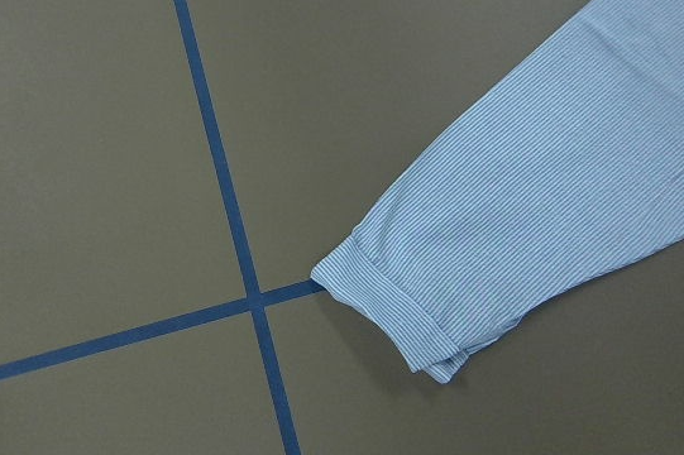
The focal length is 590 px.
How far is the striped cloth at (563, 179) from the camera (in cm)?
40.4
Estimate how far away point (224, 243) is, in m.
0.432
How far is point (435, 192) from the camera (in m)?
0.423
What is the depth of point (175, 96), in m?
0.461
